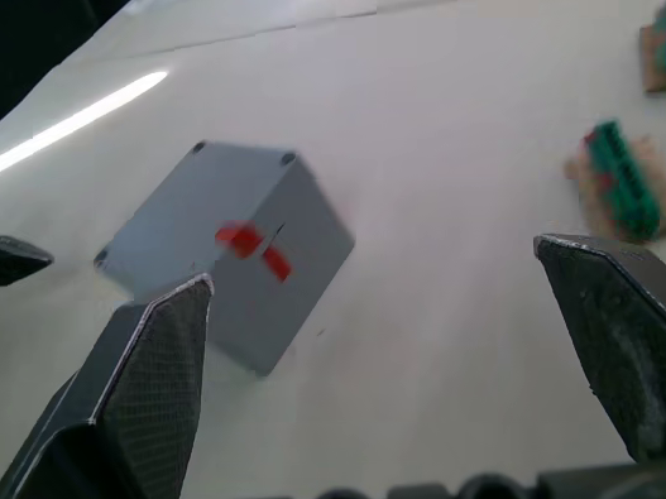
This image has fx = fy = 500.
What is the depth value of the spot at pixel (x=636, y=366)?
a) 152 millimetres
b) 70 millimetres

b)

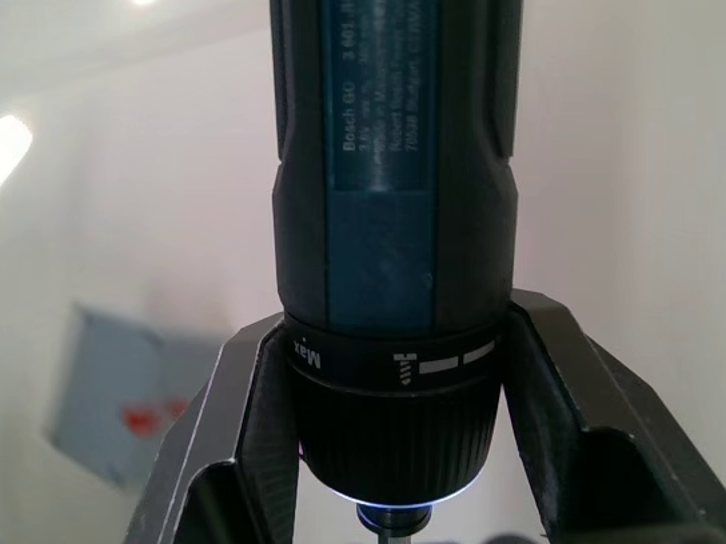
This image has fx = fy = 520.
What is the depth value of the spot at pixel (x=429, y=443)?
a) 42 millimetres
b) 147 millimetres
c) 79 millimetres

c)

